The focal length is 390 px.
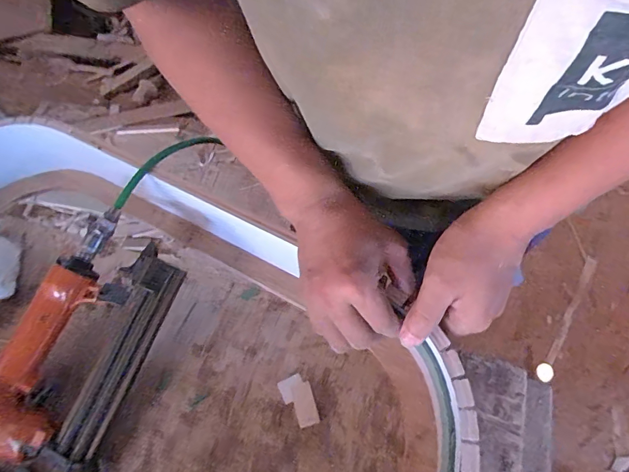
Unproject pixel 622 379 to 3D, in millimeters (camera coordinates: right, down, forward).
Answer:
(876, 408, 1101)

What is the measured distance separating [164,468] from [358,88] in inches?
15.20

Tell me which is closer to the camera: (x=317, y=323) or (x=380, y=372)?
(x=317, y=323)

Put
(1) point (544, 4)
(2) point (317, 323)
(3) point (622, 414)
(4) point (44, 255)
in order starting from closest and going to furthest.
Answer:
(1) point (544, 4) < (2) point (317, 323) < (4) point (44, 255) < (3) point (622, 414)

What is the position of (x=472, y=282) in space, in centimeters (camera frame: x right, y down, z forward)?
(11.8, 3.5, 29.3)

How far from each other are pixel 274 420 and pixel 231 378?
63 millimetres

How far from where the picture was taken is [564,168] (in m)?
0.274

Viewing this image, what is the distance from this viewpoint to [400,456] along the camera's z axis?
0.370 metres

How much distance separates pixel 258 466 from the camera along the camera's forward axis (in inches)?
14.95

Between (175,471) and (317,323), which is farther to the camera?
(175,471)

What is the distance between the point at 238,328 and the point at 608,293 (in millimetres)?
1294

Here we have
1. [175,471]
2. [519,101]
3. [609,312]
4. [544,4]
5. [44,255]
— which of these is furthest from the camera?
[609,312]

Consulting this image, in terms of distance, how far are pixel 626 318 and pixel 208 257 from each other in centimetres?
130.3

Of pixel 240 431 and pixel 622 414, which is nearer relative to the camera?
pixel 240 431

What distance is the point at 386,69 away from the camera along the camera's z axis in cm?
21.1

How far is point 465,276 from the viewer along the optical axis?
29.2 cm

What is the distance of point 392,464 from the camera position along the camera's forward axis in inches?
14.47

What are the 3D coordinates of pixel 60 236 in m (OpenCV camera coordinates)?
(-0.337, 0.001, 0.530)

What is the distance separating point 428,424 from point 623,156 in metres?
0.281

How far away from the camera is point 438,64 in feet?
0.655

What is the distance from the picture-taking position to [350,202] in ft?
1.091

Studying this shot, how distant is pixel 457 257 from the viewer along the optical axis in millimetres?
294

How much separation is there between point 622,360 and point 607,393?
0.370 ft
